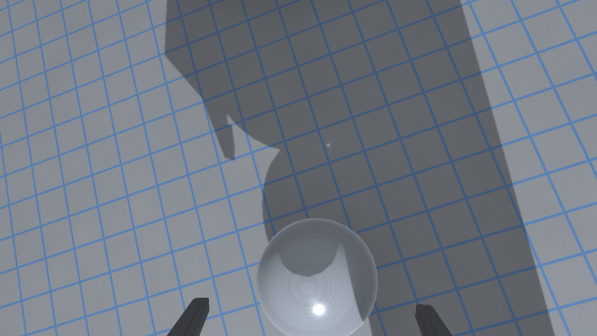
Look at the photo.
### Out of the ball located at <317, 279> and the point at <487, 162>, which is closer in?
The ball located at <317, 279>

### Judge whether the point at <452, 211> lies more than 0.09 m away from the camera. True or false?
True

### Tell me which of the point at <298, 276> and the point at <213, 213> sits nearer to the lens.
The point at <298, 276>

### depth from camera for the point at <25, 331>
About 0.178 m

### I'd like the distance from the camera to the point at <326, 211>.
About 0.162 m

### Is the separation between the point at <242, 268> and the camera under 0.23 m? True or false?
True

